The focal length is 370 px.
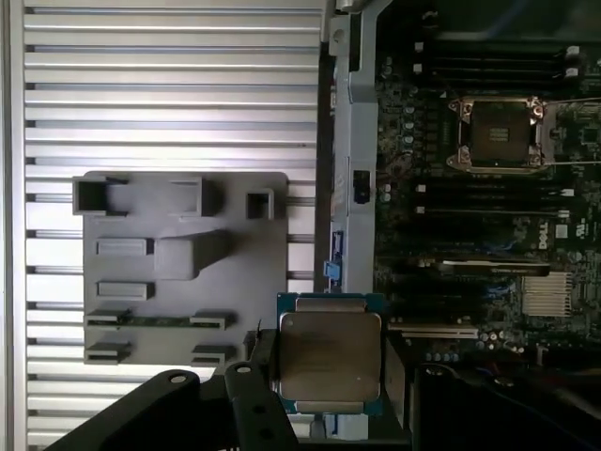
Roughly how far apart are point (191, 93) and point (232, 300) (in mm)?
225

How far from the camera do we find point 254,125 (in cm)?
39.3

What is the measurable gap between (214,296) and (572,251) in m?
0.371

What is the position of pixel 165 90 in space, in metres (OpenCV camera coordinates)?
(-0.145, -0.149, 0.394)

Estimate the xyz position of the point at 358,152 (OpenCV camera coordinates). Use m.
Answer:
(0.034, -0.046, 0.221)

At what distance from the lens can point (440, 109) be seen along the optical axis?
366mm

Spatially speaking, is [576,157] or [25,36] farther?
[25,36]

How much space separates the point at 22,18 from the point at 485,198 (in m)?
0.522

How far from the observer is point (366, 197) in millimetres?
223

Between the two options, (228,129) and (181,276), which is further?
(228,129)

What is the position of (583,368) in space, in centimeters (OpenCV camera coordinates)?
(28.3, 13.9, 36.8)

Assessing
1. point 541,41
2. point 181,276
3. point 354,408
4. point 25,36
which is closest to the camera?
point 354,408

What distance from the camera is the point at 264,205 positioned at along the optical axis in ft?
1.235

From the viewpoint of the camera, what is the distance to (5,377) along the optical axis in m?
0.409

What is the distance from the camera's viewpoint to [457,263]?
0.994ft

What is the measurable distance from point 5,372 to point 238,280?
11.15 inches

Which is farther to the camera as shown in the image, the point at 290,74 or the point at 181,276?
the point at 290,74

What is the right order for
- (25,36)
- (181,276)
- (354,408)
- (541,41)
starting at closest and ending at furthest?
(354,408), (181,276), (541,41), (25,36)

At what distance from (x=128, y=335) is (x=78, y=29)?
13.12 inches

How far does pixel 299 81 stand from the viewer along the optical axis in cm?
39.0

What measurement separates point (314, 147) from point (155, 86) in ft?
0.597

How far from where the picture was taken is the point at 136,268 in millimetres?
394

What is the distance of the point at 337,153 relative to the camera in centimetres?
30.3
